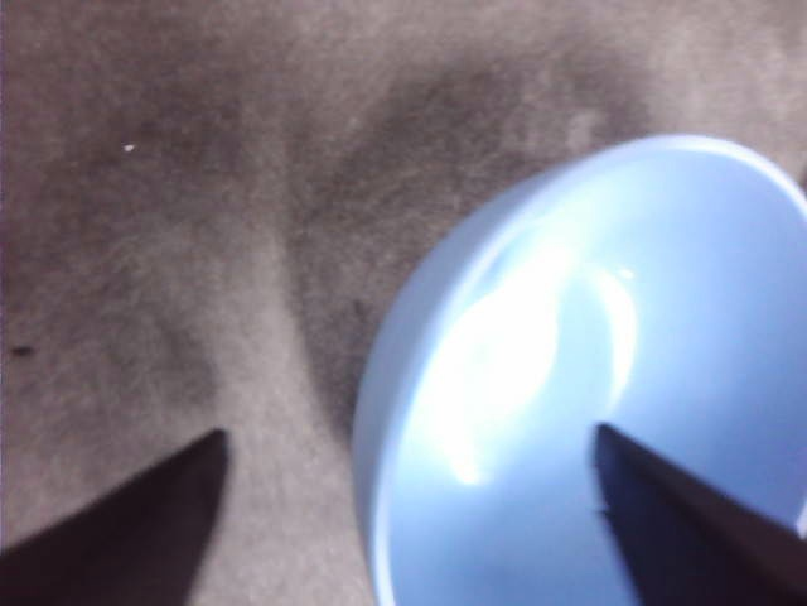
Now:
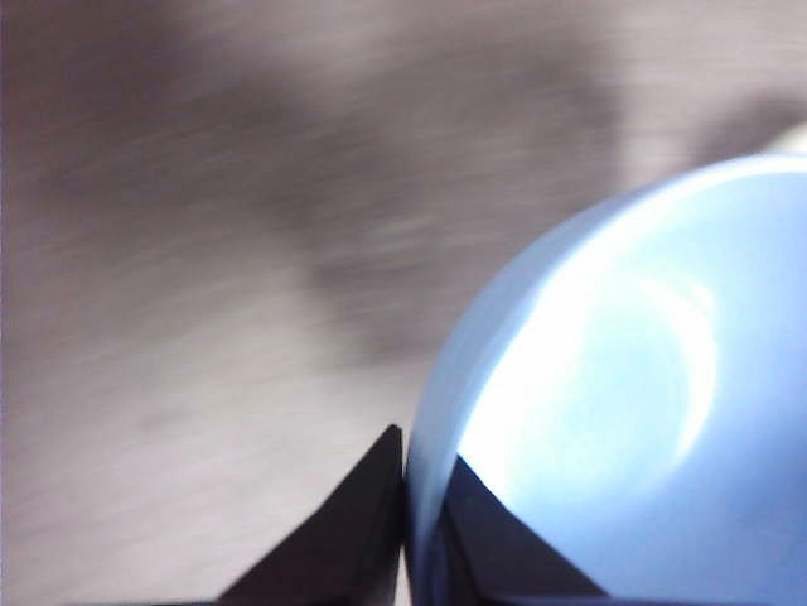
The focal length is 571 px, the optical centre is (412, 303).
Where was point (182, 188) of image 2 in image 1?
[404, 57]
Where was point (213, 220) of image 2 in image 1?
[431, 97]
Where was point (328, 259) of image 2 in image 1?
[534, 153]
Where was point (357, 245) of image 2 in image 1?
[563, 140]
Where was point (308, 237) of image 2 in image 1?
[518, 127]
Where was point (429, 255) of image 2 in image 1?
hidden
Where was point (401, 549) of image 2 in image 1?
on the gripper
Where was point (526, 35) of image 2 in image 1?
out of view
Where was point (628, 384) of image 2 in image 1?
out of view
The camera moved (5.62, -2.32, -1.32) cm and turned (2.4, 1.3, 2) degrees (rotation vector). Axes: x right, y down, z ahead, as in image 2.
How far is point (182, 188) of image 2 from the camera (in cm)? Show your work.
Same point in image 1: (404, 57)
Lens distortion: small
With the camera's turn undone = (404, 57) rotated by (-2.4, -1.3, -2) degrees = (383, 85)
Shift in x = 383 − 182 = 201 px
Pixels from centre = 383 − 412 = -29 px
Depth = (focal length × move right − pixels from centre × move ahead) ÷ shift = (571 × 5.62 − (-29) × (-1.32)) ÷ 201 = (3209.02 − 38.28) ÷ 201 = 3170.74 ÷ 201 = 15.8 cm
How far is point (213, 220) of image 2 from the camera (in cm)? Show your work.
Same point in image 1: (431, 97)
Lens distortion: small
With the camera's turn undone = (431, 97) rotated by (-2.4, -1.3, -2) degrees = (411, 123)
Shift in x = 411 − 213 = 198 px
Pixels from centre = 411 − 412 = -1 px
Depth = (focal length × move right − pixels from centre × move ahead) ÷ shift = (571 × 5.62 − (-1) × (-1.32)) ÷ 198 = (3209.02 − 1.32) ÷ 198 = 3207.7 ÷ 198 = 16.2 cm
